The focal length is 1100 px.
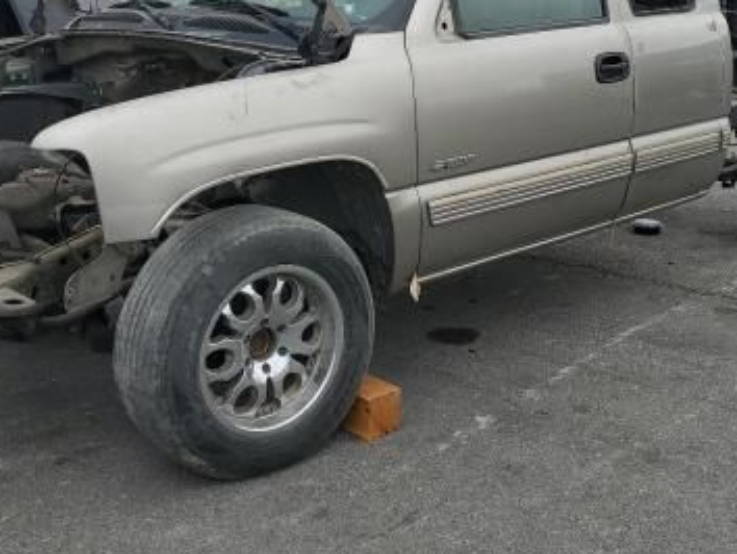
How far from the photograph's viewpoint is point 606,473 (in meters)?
3.63

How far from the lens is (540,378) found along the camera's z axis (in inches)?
174

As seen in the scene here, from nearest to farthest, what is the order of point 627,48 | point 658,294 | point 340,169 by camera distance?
1. point 340,169
2. point 627,48
3. point 658,294

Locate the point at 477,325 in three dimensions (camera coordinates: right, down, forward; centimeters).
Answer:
(50, 22, 504)

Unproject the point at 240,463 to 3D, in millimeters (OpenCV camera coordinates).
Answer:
(-402, 581, 3476)

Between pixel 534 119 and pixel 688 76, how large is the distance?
1079 millimetres

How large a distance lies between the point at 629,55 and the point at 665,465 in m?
1.77

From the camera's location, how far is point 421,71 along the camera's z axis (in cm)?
379

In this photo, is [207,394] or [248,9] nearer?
[207,394]

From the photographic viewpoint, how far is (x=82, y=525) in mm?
3321

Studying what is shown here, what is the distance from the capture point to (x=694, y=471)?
11.9ft

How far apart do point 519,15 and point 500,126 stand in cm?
47

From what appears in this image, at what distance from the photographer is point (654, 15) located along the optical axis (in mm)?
4732

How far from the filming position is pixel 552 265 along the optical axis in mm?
5942

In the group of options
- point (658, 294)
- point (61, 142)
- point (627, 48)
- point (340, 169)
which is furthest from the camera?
point (658, 294)

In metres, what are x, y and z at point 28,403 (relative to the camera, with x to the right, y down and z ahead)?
(-1.31, 0.48, 4.23)

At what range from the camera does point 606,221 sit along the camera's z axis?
480 centimetres

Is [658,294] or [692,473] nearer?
[692,473]

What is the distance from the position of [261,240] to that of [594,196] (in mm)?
1771

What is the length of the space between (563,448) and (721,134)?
6.95ft

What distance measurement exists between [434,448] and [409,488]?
1.01 ft

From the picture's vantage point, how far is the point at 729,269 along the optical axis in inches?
230

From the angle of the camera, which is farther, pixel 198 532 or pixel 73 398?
pixel 73 398
